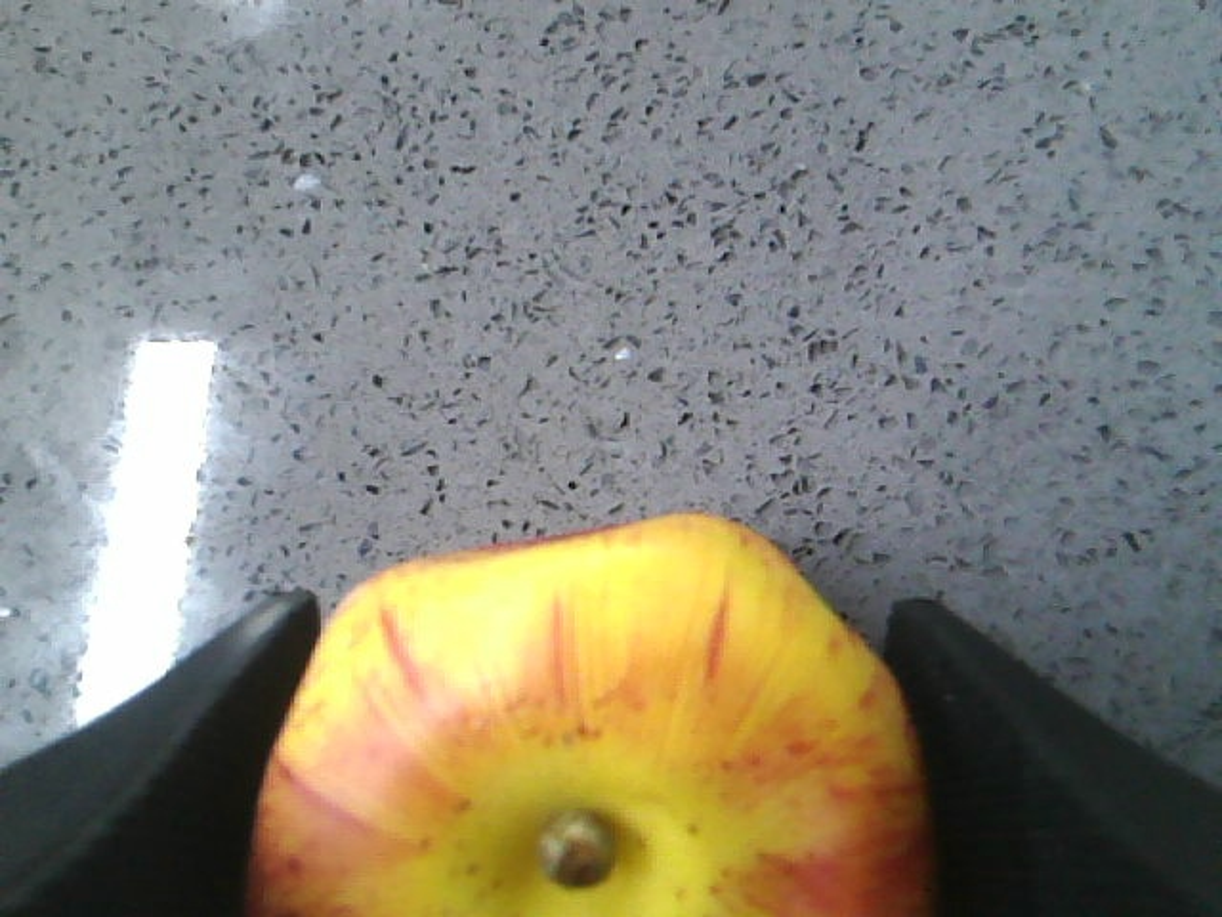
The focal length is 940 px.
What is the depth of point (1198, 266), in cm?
15.5
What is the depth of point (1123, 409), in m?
0.150
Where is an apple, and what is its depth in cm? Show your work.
Pixel: (631, 721)
Edges: (289, 715), (905, 715)
Apparent span = 905 - 289 = 616 px
Physical span ≈ 5.8 cm
Depth = focal length · physical span / apparent span = 940 · 5.8 / 616 = 8.9 cm
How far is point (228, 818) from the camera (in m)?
0.088
